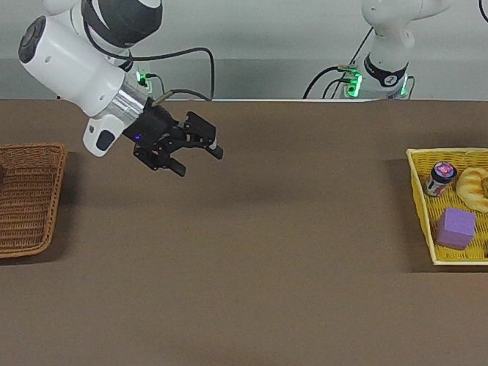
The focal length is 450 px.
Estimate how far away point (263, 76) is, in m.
1.997
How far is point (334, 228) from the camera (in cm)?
101.2
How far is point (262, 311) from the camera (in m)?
0.895
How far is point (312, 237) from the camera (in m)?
0.996
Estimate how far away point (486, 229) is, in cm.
100.5
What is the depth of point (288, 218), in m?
1.025
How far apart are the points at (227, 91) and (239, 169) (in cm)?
102.8
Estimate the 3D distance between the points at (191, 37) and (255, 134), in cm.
83.0
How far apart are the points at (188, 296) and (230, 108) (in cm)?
54.5
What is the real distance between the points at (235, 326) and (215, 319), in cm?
4.2
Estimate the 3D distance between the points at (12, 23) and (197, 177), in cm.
118.9
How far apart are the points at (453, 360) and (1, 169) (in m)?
1.056
